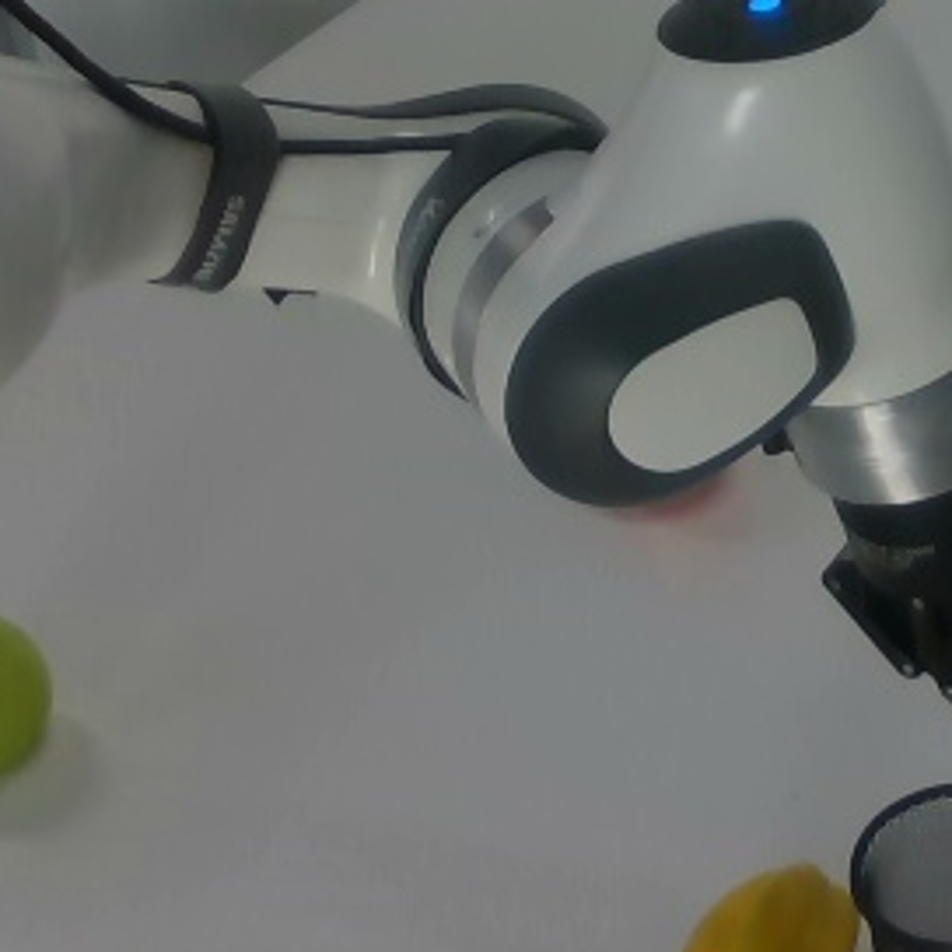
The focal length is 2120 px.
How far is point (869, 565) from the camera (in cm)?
77.1
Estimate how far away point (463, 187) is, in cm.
68.5
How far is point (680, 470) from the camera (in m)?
0.650
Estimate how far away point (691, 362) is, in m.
0.632
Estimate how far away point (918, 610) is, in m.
0.806
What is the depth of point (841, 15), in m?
0.638
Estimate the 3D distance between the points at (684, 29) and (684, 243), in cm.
6.6
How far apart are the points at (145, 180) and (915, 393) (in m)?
0.252
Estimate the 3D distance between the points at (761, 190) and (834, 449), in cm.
11.5
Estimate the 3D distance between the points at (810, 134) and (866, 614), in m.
0.269
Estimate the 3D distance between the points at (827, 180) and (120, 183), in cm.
21.1
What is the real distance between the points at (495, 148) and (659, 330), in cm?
10.9
